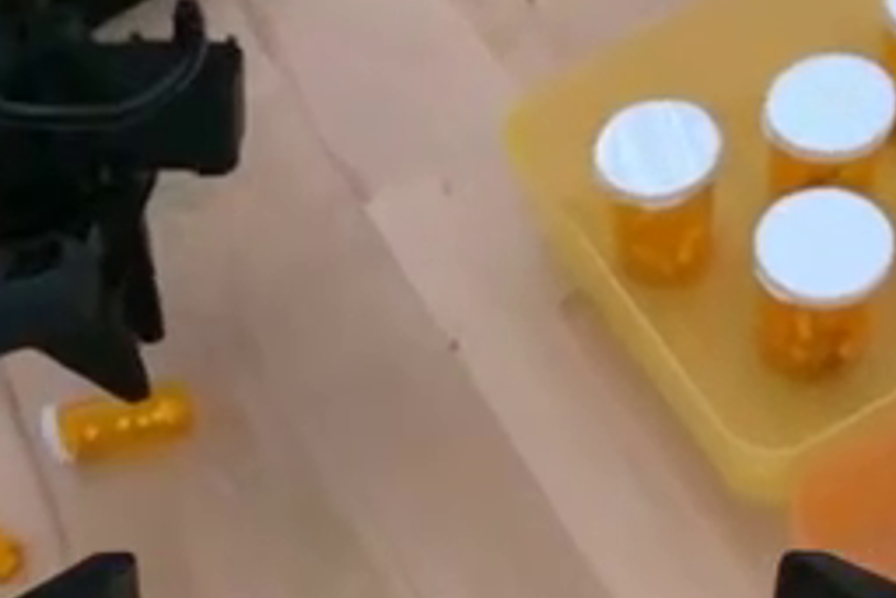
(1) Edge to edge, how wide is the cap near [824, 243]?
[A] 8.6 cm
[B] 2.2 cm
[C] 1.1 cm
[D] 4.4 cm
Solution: D
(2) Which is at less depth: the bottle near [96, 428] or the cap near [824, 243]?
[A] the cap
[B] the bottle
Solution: A
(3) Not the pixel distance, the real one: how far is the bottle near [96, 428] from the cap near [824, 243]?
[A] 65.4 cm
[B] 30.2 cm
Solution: B
